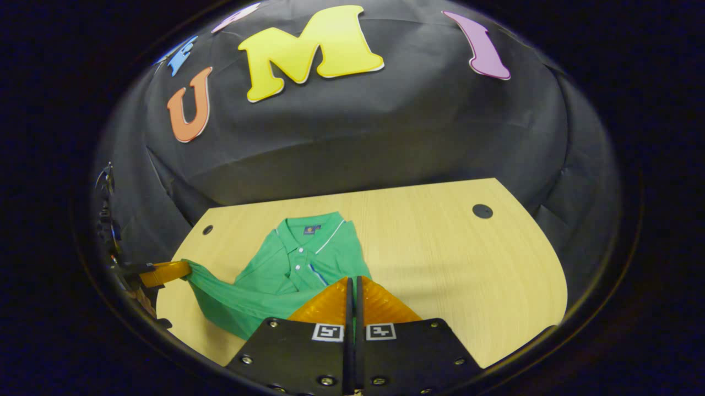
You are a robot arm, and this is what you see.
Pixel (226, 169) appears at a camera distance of 46.3 centimetres.
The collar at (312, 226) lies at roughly 40.5 centimetres from the camera.
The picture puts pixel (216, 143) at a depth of 40.4 centimetres.
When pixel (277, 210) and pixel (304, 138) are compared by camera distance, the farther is pixel (277, 210).
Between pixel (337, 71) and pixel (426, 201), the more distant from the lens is pixel (426, 201).
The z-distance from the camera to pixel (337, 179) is 47.9 centimetres.
